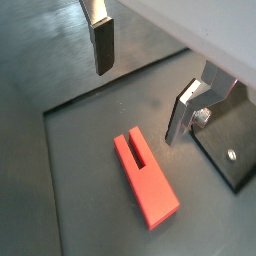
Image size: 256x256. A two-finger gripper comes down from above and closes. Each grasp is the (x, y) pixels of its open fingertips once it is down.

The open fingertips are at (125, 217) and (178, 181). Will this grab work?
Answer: Yes

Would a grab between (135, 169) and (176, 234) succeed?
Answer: No

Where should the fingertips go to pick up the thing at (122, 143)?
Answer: [[121, 187], [162, 162]]

